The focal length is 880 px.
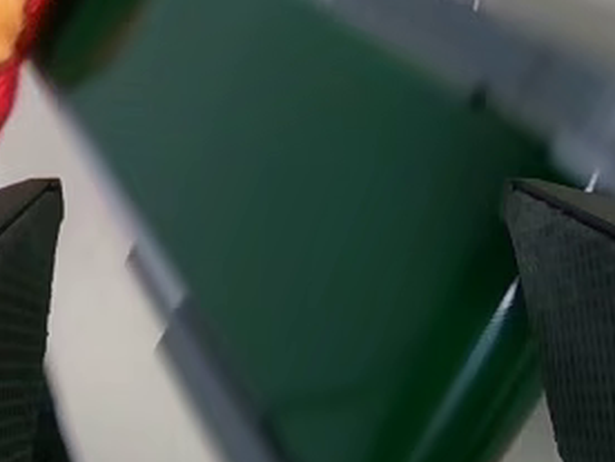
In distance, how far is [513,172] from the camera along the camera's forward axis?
0.135 metres

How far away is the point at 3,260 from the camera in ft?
0.257

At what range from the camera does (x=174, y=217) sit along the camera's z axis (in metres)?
0.222

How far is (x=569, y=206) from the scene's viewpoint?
0.302ft

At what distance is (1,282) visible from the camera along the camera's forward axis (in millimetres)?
77

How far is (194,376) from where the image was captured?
195 mm
